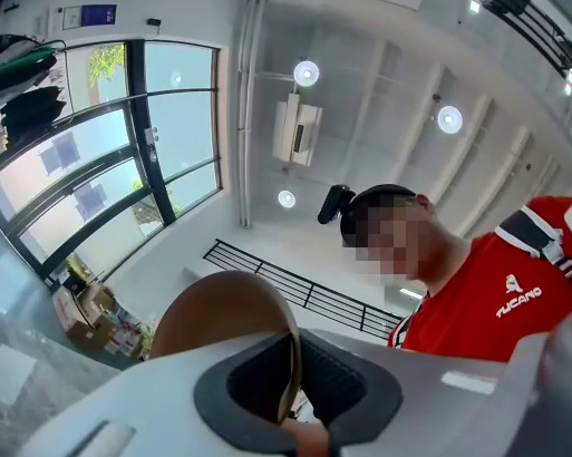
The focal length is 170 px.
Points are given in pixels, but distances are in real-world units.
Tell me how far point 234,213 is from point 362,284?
15.155 feet

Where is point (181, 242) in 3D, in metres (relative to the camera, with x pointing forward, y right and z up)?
(3.702, -2.527, -0.294)

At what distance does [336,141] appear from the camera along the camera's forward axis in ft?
14.462

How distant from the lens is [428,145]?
361.4 centimetres

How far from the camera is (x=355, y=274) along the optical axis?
15.709ft

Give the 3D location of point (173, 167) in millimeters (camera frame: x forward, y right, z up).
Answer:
(3190, -2396, 1343)

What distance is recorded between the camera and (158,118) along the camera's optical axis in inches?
95.12

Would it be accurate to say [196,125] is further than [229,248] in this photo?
No

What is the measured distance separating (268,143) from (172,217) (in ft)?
11.145

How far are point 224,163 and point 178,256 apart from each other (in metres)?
2.704

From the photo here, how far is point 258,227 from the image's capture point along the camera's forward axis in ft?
18.834

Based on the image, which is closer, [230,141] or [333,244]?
[230,141]

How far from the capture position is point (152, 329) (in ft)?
9.334

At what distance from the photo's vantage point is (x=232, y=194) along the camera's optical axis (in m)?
5.004

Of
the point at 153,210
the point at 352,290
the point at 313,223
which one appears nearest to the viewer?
the point at 153,210

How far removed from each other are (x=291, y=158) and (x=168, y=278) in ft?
14.258

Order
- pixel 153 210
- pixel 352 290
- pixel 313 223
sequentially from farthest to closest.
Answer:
1. pixel 313 223
2. pixel 352 290
3. pixel 153 210

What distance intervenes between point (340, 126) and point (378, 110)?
1084 mm

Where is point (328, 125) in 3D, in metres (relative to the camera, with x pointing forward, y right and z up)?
(4.233, 1.130, 2.852)

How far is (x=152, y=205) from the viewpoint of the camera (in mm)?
2965

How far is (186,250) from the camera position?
393.5 centimetres

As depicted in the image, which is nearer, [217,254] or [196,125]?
[196,125]

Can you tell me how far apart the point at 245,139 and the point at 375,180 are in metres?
3.791
